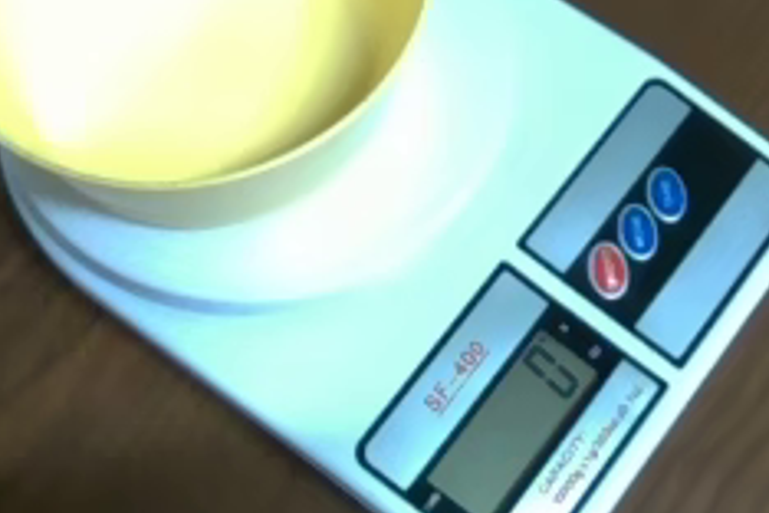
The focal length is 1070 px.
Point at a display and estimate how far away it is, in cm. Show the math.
Position in the image: (550, 379)
Opposite edges: (456, 501), (570, 352)
Size in the image = √((570 − 456)² + (501 − 352)²) = 188 px
Actual size ≈ 5.0 cm
Distance = focal length × actual size ÷ size in the image = 1070 × 5.0 ÷ 188 = 28.5 cm
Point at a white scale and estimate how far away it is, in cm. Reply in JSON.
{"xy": [461, 320], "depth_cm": 28.2}
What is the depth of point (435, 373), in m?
0.279
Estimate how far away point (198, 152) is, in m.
0.272
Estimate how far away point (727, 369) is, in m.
0.301
